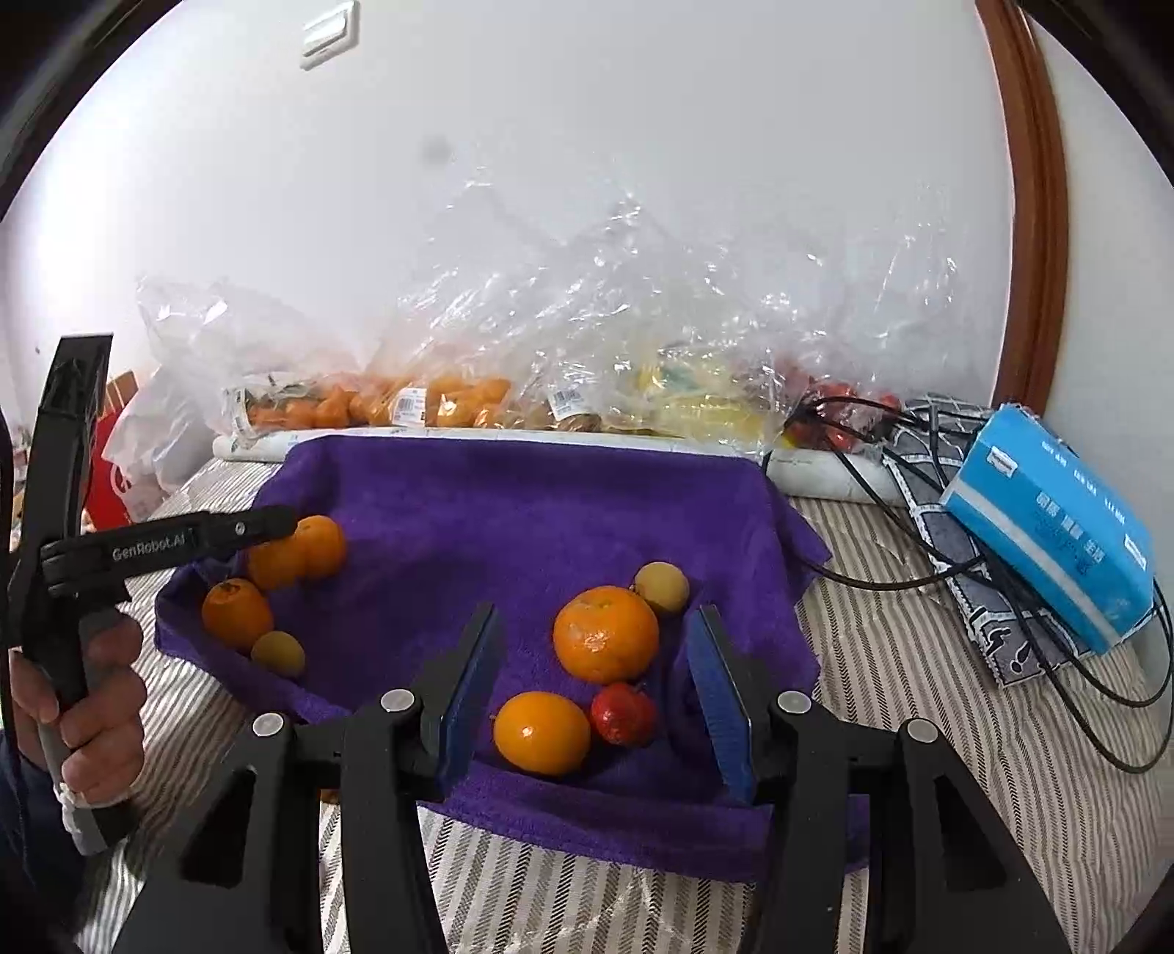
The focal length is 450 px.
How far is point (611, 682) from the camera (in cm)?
16.5
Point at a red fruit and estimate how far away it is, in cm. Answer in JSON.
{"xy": [621, 710], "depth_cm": 14.5}
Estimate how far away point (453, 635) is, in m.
0.204
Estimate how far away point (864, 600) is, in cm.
20.8
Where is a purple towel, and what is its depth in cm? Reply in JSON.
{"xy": [446, 525], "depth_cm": 27.6}
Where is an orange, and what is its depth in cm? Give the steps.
Location: (605, 634)
Edges: (554, 643), (658, 626)
Size in pixels = sqrt((658 - 554)^2 + (643 - 626)^2) = 105 px
True size ≈ 4.2 cm
Distance = focal length * true size / size in pixels = 450 * 4.2 / 105 = 18.0 cm
